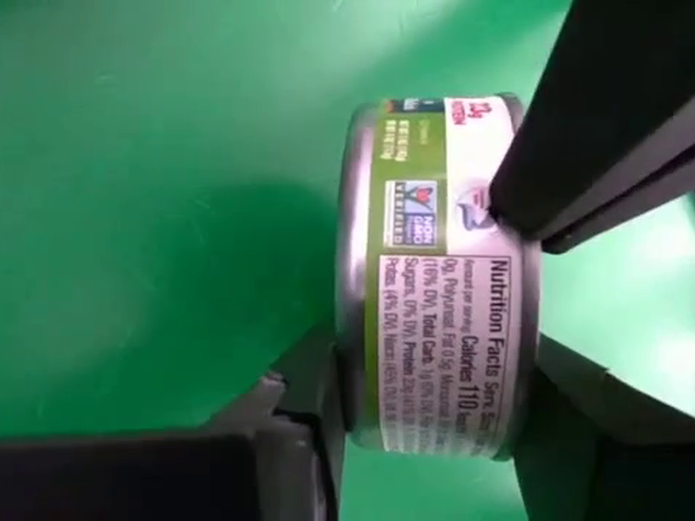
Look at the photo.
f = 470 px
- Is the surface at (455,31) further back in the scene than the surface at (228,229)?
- yes
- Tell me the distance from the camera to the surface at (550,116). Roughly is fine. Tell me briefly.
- About 6 centimetres from the camera.
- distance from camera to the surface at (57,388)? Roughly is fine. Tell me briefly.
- 10 centimetres or so.
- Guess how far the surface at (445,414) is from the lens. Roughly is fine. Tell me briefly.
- 8 centimetres.
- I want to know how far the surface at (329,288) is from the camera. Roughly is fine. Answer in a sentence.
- It's roughly 15 centimetres from the lens.
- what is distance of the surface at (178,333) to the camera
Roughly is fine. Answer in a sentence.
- I'd estimate 12 centimetres.
